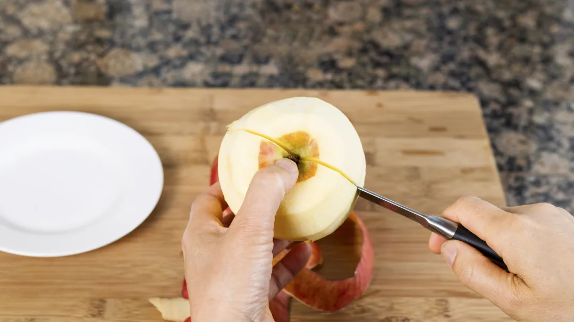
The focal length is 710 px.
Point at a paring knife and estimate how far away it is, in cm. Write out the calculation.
Pixel: (436, 225)
Opposite edges: (357, 188), (507, 267)
Size in the image = √((507 - 357)² + (267 - 188)²) = 170 px
True size ≈ 9.0 cm
Distance = focal length × true size / size in the image = 710 × 9.0 / 170 = 37.6 cm
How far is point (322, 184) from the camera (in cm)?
34.7
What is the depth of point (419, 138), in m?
0.513
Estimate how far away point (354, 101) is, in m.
0.529
